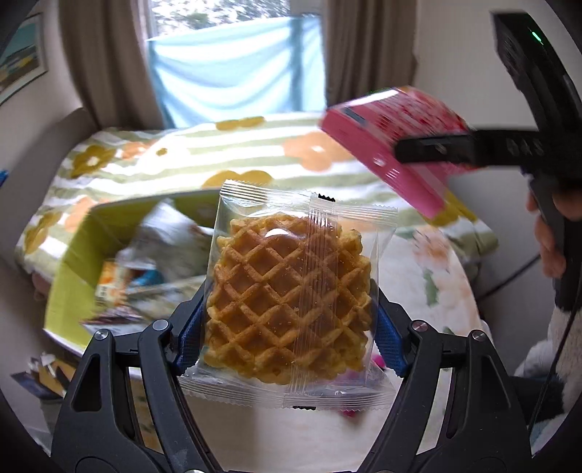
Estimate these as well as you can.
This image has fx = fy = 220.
Operator: Is the point at 208,134 less than 2 meters from the camera? True or false?
Robot: True
Operator: distance camera the point at 471,275
(in meters)
Robot: 0.529 meters
Operator: camera to the point at 143,88 distance pls
(in meters)
Robot: 0.961 meters
Operator: Distance between the point at 208,134 and the point at 143,88 please
(in meters)
Robot: 0.630 meters
